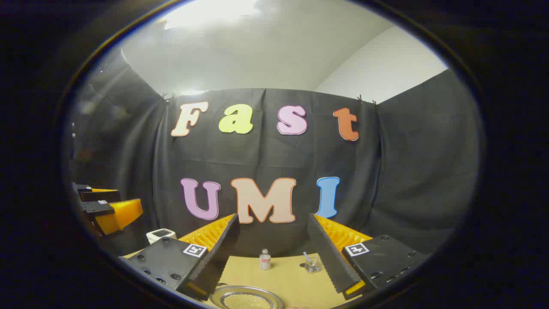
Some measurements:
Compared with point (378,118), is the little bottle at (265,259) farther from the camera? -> no
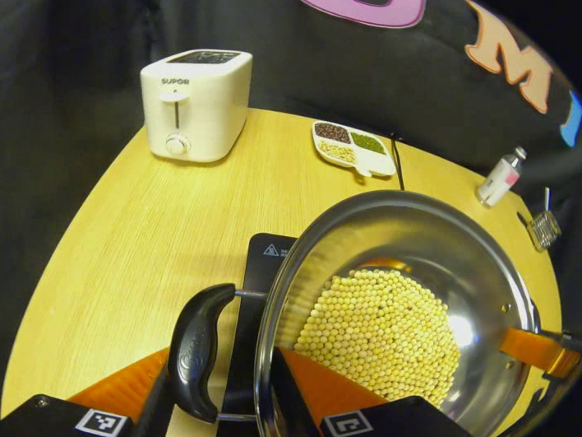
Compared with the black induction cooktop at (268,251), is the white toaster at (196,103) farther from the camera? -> yes
